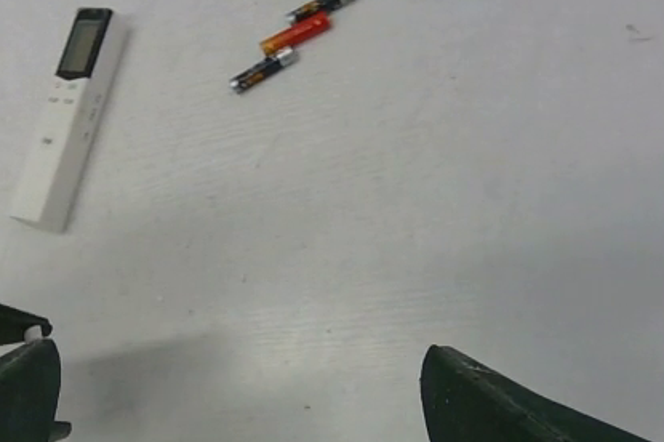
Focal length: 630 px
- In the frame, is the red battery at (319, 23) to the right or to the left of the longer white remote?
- right
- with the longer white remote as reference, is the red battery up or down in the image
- up
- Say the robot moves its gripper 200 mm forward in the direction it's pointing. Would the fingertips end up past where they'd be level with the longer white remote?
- no
